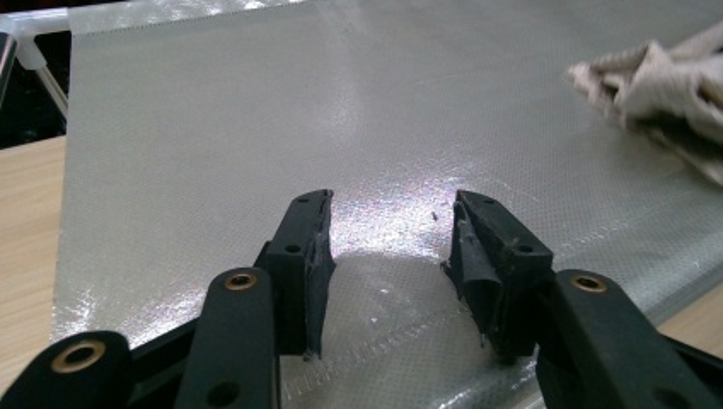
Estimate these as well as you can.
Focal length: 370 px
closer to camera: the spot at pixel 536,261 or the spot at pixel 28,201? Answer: The spot at pixel 536,261
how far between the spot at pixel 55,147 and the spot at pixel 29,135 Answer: About 125.2 centimetres
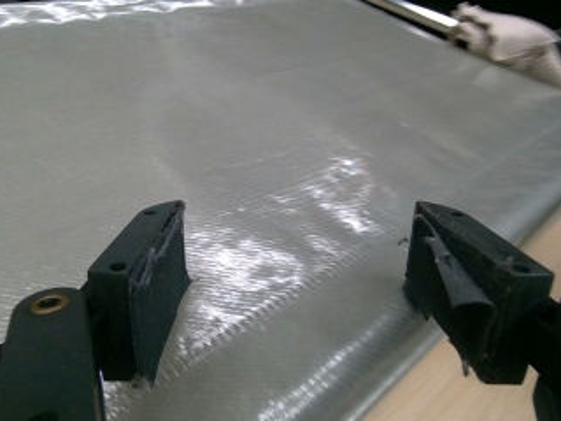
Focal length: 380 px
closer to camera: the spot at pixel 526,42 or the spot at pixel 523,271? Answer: The spot at pixel 523,271
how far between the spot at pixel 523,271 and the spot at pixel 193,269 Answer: About 10.3 centimetres
